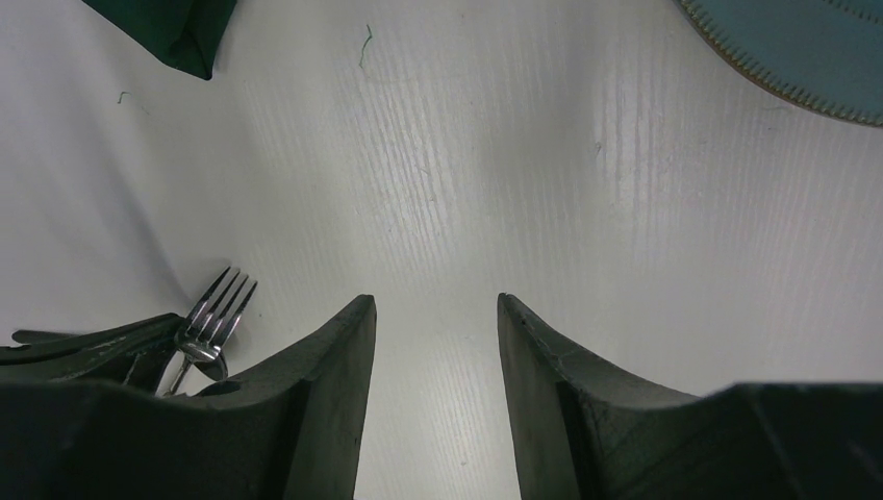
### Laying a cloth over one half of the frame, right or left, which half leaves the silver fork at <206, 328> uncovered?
right

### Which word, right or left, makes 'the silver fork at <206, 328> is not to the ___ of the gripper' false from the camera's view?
left

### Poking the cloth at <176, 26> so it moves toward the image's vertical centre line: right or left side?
left

